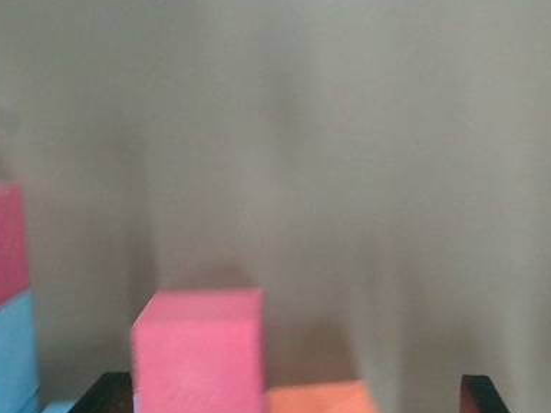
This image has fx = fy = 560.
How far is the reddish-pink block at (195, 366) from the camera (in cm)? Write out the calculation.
True size ≈ 5.6 cm
Opposite edges: (134, 367), (262, 366)
Size in pixels = √((262 − 134)² + (367 − 366)²) = 128 px
Depth = focal length × true size ÷ size in pixels = 560 × 5.6 ÷ 128 = 24.5 cm
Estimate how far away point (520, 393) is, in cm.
35.5
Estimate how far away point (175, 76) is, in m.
0.314
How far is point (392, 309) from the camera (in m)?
0.340
